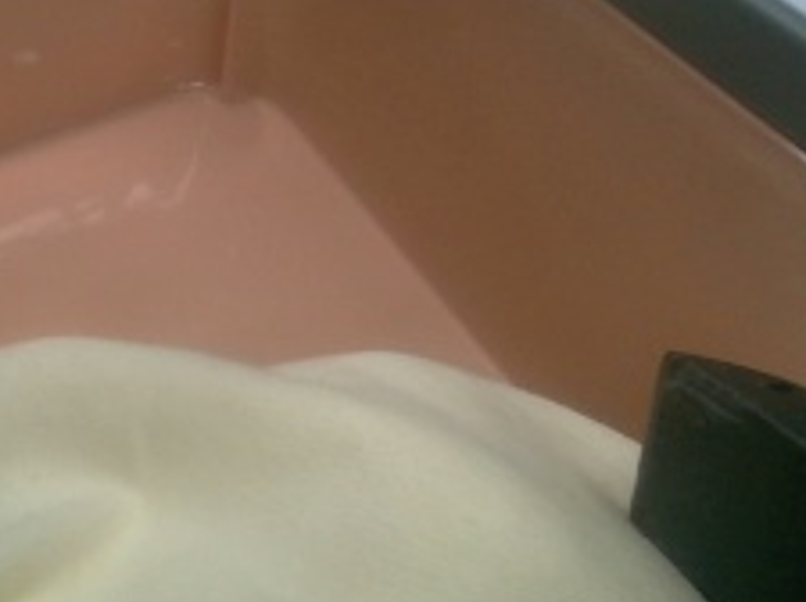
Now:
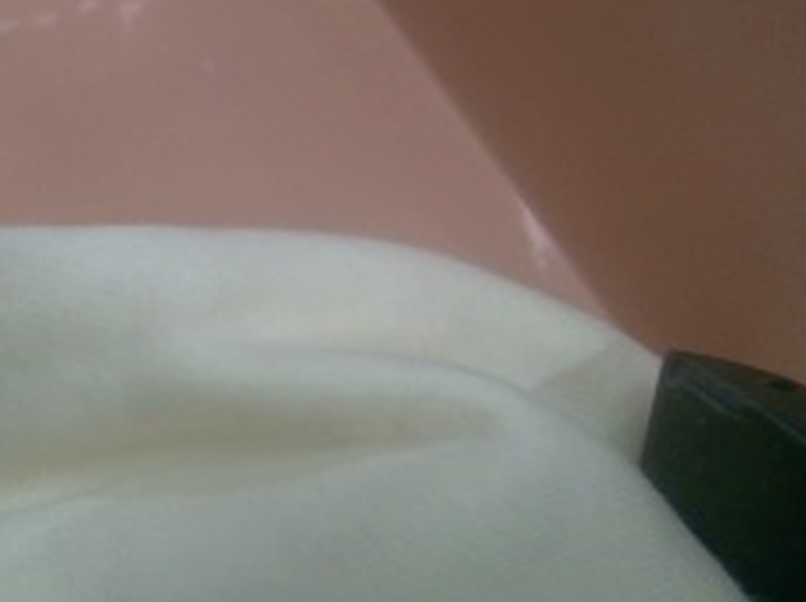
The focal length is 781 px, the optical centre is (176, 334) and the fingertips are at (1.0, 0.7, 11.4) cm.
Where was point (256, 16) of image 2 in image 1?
[262, 208]
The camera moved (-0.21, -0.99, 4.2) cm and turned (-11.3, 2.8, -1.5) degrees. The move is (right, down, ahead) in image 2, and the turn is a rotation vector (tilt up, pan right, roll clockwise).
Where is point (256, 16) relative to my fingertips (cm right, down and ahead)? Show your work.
Same point in image 1: (262, 208)
Lens distortion: small, but the point shifts too little to triangulate reliably
Depth ≈ 14.9 cm
Right of the camera = (x − centre x) × depth ÷ focal length = (256 − 176) × 14.9 ÷ 781 = 1.5 cm
Down from the camera = (y − centre y) × depth ÷ focal length = (16 − 334) × 14.9 ÷ 781 = -6.1 cm
From the fingertips = (right, down, depth) − fingertips = (1.5, -6.1, 14.9) − (1.0, 0.7, 11.4) = (0.5, -6.8, 3.5) cm
Would closing now pinch that exact spot? no
